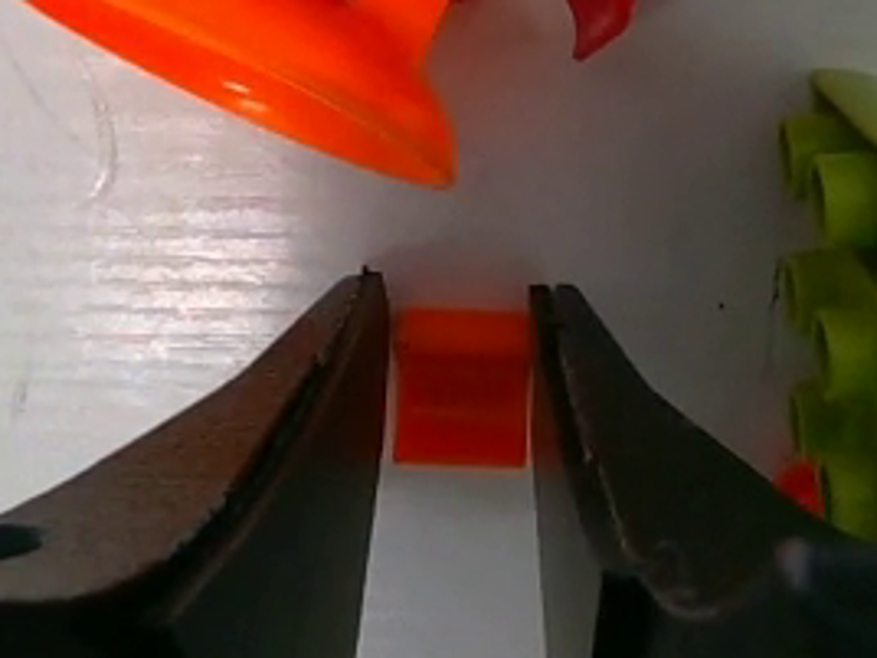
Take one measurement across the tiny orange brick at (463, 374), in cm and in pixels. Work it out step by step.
True size ≈ 1.8 cm
Edges: (463, 309), (463, 466)
Apparent size = 466 − 309 = 157 px
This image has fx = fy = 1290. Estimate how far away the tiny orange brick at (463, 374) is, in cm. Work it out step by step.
Depth = focal length × true size ÷ apparent size = 1290 × 1.8 ÷ 157 = 14.8 cm
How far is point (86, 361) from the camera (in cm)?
15.5
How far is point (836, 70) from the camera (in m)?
0.14
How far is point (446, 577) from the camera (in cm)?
16.3
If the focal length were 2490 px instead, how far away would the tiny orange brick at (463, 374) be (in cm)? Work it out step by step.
Depth = focal length × true size ÷ apparent size = 2490 × 1.8 ÷ 157 = 28.5 cm
